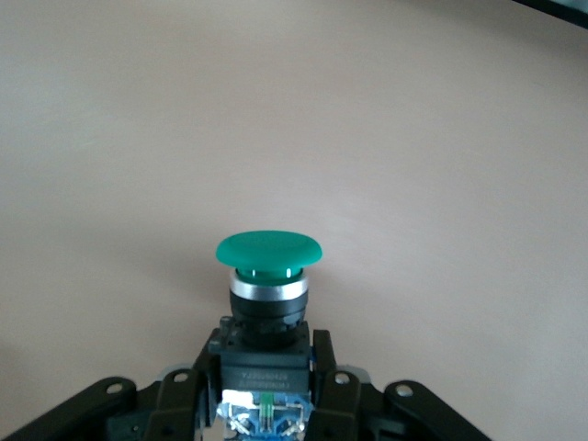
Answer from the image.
(1) Along the viewing direction, how far away is pixel (164, 366)?
A) 12.1 in
B) 24.0 in
Solution: A
(2) How far is pixel (65, 153) from me, looking through this camera?
A) 22.4 in
B) 12.6 in
Solution: B
(3) From the camera, how far is pixel (148, 187)?
A) 22.6 in
B) 12.5 in
C) 40.8 in
D) 6.9 in
Solution: B
(4) How far is pixel (74, 337) located from pixel (65, 153)?
A) 11.9 in
B) 6.5 in
C) 21.9 in
Solution: B
